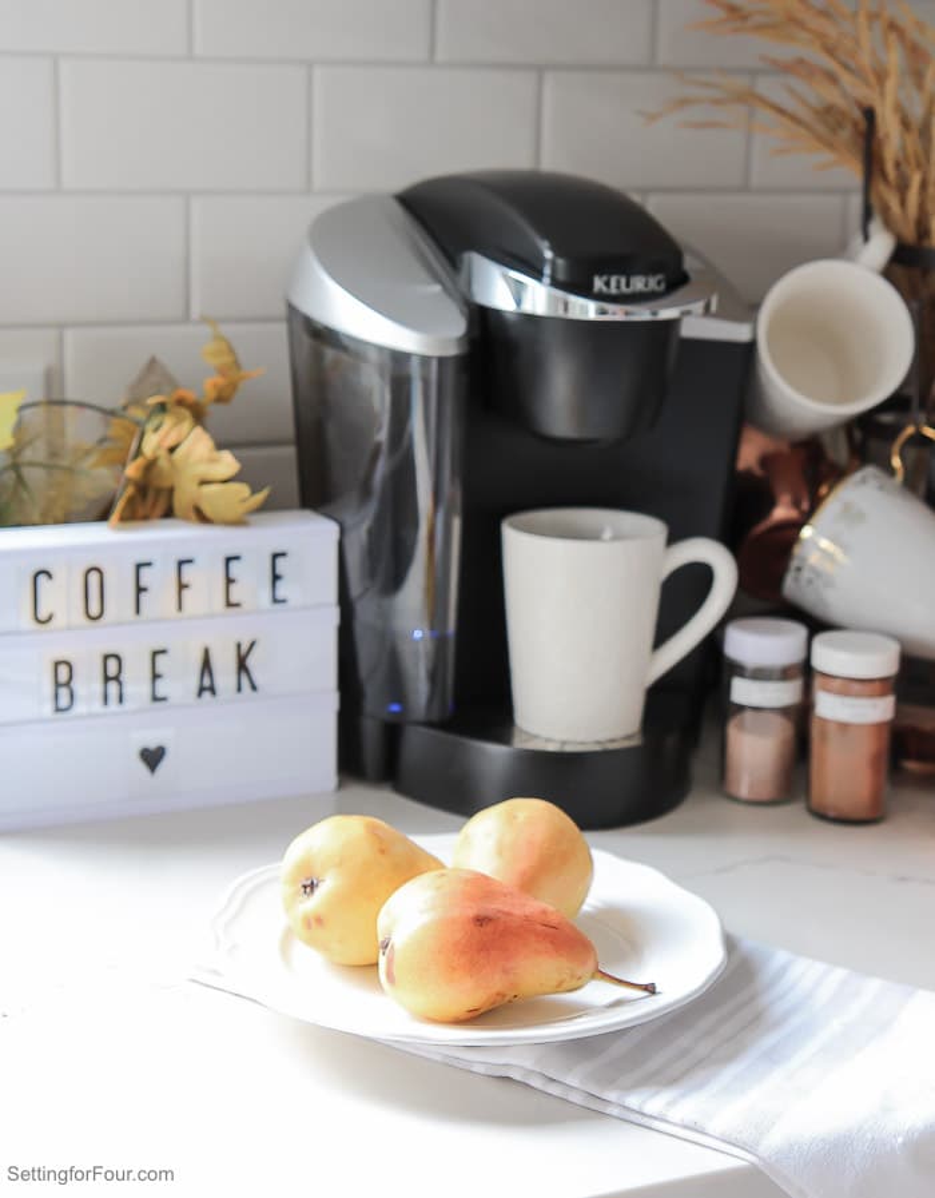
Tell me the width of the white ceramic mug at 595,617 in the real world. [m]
0.124
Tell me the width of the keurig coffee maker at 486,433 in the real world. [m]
0.224
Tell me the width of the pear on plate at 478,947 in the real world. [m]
0.059
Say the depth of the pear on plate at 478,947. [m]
1.039
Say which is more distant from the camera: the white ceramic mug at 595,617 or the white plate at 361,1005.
white ceramic mug
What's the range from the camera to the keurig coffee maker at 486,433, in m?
1.335
